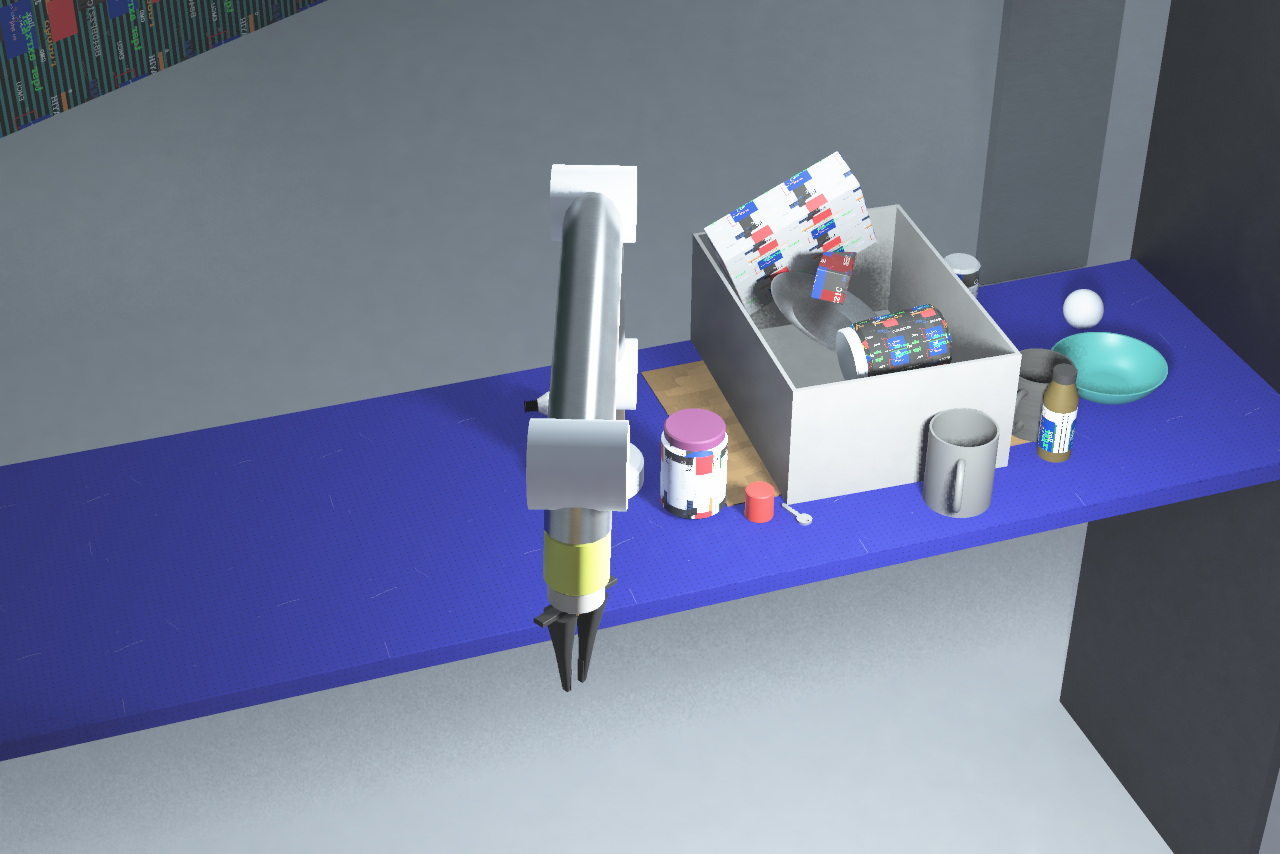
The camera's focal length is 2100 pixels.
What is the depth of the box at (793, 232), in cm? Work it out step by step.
Actual span ≈ 20.4 cm
Edge pixels: (724, 273), (861, 193)
Apparent span = √((861 − 724)² + (273 − 193)²) = 159 px
Depth = focal length × actual span / apparent span = 2100 × 20.4 / 159 = 269.4 cm
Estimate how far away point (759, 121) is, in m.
5.471
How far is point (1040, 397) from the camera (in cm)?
268.9
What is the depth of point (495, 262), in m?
4.868
